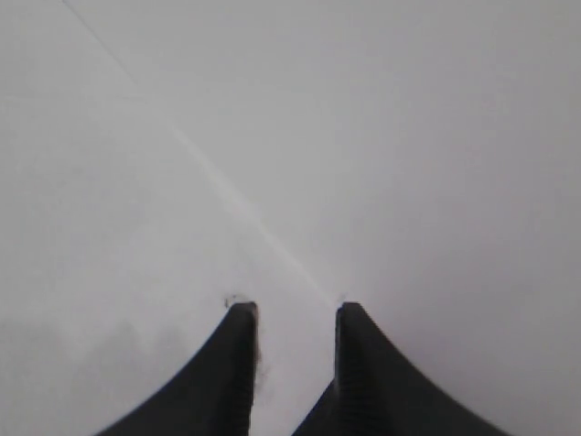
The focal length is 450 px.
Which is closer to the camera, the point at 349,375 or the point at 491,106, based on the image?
the point at 349,375

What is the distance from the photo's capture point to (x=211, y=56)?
331mm

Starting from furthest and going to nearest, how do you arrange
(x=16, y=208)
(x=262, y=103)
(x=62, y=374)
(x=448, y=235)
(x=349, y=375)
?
(x=262, y=103)
(x=448, y=235)
(x=16, y=208)
(x=62, y=374)
(x=349, y=375)

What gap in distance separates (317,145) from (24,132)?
0.182 m

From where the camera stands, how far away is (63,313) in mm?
218

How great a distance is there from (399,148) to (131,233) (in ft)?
0.567

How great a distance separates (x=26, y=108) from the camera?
28.4 centimetres

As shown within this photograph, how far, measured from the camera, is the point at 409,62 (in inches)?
10.34

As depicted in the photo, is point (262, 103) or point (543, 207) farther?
point (262, 103)

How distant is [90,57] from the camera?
35.8 centimetres

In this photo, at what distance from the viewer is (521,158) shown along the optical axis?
0.822 feet

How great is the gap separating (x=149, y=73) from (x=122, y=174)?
107 mm

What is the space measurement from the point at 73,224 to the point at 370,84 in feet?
0.635

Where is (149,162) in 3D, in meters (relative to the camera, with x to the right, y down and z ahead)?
(-0.102, -0.040, 0.323)

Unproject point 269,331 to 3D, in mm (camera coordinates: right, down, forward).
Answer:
(-14, 73, 293)

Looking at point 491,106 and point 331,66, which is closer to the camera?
point 491,106

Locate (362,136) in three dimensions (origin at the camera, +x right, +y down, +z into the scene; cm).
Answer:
(4.7, -5.3, 28.9)

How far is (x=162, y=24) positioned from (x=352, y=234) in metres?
0.218

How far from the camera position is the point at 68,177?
0.270m

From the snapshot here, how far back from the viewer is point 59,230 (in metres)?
0.244

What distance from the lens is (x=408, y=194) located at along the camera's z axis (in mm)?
285

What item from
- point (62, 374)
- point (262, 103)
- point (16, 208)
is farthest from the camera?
point (262, 103)

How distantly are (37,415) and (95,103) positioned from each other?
0.220 meters
